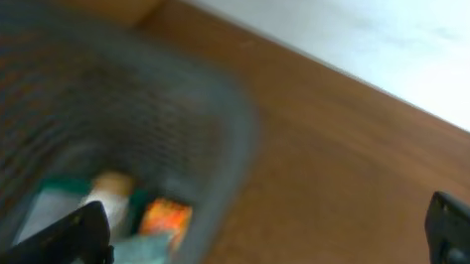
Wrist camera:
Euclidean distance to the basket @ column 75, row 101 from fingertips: 37.1 cm
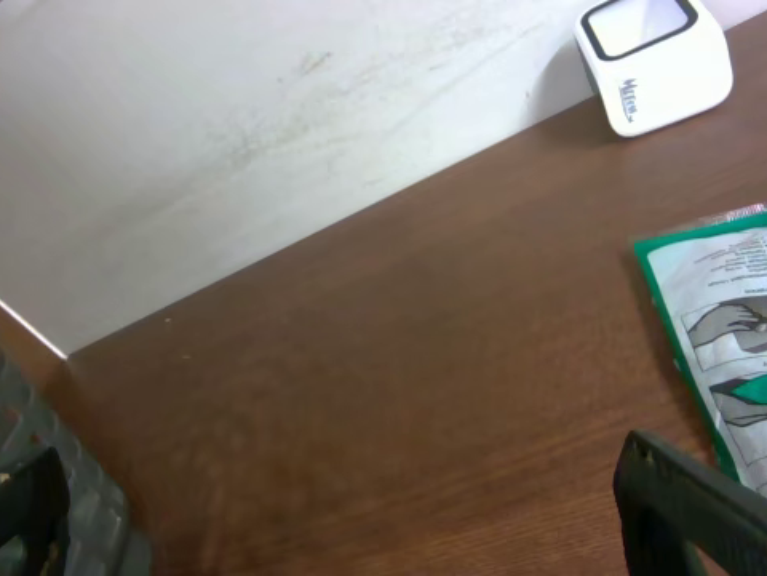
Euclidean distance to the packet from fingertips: 27.4 cm
